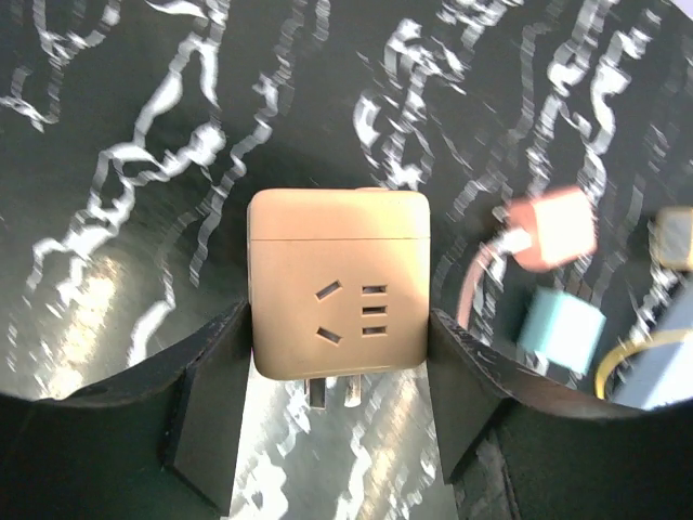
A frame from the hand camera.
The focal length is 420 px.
<question>What's the length of the vector from the tan adapter plug located at <339, 260> to the surface at <452, 283>? Give it in cm.</question>
<answer>About 15.9cm.</answer>
<question>Give an estimate of the distance between the surface at <643, 359> and the surface at <544, 98>. Give it in cm.</question>
<answer>Roughly 21.5cm.</answer>
<question>How far is the surface at <452, 283> from where the picture was taken? Give it in cm.</question>
<answer>Estimated at 26.7cm.</answer>
<question>In this picture, how far from the camera is the tan adapter plug located at <339, 260>? Give it in cm.</question>
<answer>Roughly 12.4cm.</answer>
<question>dist the surface at <246, 116> to the surface at <80, 354>? Give it in cm.</question>
<answer>Just about 14.2cm.</answer>
<question>Which is nearer to us in this shot, the surface at <643, 359> or the surface at <496, 400>?</question>
<answer>I'd say the surface at <496, 400>.</answer>
<question>Is the surface at <544, 98> farther from the camera than the surface at <246, 116>? (yes/no)</question>
<answer>Yes.</answer>
<question>Camera-to-surface at <80, 354> range? Give it in cm.</question>
<answer>It's roughly 19.9cm from the lens.</answer>
